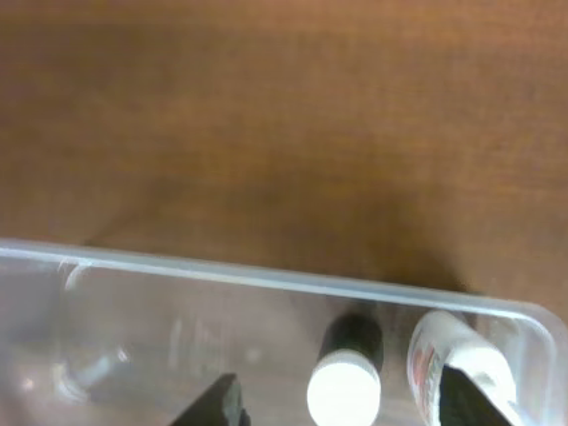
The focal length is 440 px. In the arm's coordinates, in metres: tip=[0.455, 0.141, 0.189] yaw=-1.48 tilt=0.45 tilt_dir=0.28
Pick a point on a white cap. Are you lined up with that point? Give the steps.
White cap: at (345, 378)
Spot straight below the gripper: (350, 294)
Gap right in the picture ~ 0.002 m
Gap up in the picture ~ -0.021 m
Picture right, in the arm's axes = (cos(yaw), sin(yaw)) = (cos(-1.48), sin(-1.48)) = (0.091, -0.996)
Picture up, in the arm's axes = (-sin(yaw), cos(yaw)) = (0.996, 0.091)
Move = gap right * picture right + gap up * picture up = 0.002 * (0.091, -0.996) + (-0.021) * (0.996, 0.091) = (-0.021, -0.004) m
Target = tip + move = (0.455, 0.141) + (-0.021, -0.004) = (0.434, 0.137) m
Distance to move = sqrt((-0.021)**2 + (-0.004)**2) = 0.021 m
Lined up (within 0.02 m)? 0.021 >= 0.02, so no
